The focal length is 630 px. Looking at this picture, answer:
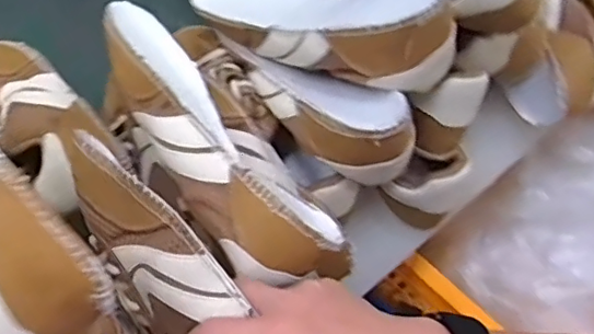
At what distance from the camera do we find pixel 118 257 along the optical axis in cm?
38.5

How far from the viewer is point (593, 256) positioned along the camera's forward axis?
714mm

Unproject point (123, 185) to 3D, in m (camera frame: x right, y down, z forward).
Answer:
(-0.107, 0.011, 0.373)

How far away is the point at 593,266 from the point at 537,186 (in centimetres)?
10.4

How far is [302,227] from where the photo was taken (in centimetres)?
38.2

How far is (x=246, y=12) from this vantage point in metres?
0.488

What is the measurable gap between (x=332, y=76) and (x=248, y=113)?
7.5 cm

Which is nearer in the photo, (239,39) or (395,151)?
(395,151)

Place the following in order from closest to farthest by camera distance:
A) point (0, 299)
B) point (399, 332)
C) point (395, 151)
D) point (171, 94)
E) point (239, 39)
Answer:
point (0, 299) < point (399, 332) < point (171, 94) < point (395, 151) < point (239, 39)

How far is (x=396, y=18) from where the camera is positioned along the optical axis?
1.338ft

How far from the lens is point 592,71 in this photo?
22.44 inches

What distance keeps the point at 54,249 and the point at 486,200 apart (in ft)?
2.262

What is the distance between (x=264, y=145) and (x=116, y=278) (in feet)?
0.514

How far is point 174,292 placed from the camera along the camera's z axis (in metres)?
0.365

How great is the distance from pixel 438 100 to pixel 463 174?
63 mm

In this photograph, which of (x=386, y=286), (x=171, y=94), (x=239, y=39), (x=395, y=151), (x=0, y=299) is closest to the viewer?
(x=0, y=299)

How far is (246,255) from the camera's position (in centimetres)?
38.7

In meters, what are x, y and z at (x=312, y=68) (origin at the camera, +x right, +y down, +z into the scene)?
(0.010, -0.073, 0.476)

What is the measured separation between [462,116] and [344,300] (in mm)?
205

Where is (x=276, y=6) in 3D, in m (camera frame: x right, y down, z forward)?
(-0.018, -0.123, 0.488)

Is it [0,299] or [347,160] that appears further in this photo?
[347,160]

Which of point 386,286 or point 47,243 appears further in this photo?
point 386,286

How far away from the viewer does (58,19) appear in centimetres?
67.6
